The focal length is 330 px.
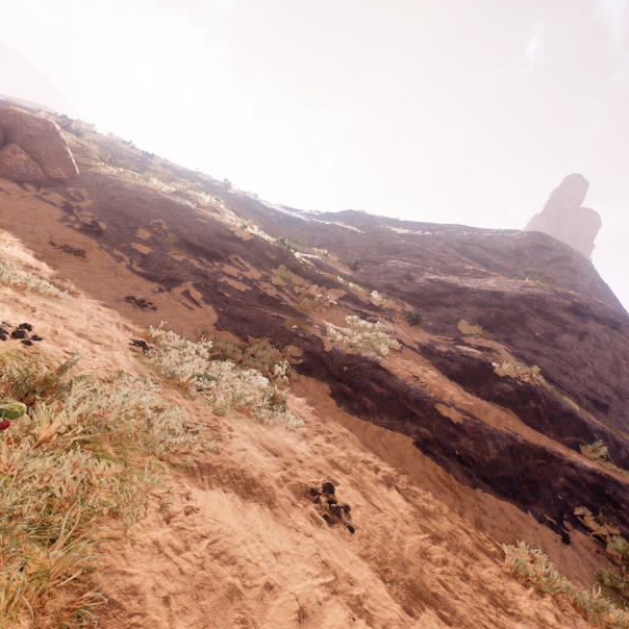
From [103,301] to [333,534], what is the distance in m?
5.67

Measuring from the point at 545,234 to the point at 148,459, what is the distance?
41442 millimetres

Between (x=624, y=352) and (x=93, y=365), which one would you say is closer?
(x=93, y=365)

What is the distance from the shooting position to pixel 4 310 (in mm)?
3877

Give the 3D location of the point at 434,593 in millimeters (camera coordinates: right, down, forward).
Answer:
(1073, 2488, 3038)

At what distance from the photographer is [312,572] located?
2481 millimetres

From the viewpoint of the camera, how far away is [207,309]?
839cm

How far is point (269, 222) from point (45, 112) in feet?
49.7

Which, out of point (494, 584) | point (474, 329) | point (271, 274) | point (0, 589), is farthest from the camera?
point (474, 329)

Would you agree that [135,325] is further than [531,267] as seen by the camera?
No

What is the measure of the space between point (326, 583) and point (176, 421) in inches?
79.1

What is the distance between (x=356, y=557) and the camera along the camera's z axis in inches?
115

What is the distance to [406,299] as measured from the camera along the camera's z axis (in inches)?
606

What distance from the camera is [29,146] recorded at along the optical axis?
37.4 ft

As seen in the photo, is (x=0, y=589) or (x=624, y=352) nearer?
(x=0, y=589)

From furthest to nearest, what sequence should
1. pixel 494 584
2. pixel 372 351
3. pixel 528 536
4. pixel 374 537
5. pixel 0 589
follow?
pixel 372 351
pixel 528 536
pixel 494 584
pixel 374 537
pixel 0 589

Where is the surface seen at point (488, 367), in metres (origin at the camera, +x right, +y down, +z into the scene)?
(5.34, 1.60, 10.28)

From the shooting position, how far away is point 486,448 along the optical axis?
680 centimetres

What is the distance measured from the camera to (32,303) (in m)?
4.62

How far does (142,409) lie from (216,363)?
256 cm

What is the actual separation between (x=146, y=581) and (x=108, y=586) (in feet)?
0.60

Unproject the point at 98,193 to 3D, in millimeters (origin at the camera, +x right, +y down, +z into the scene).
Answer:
(-7921, -4454, 12062)

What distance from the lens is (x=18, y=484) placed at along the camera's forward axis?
5.99 feet
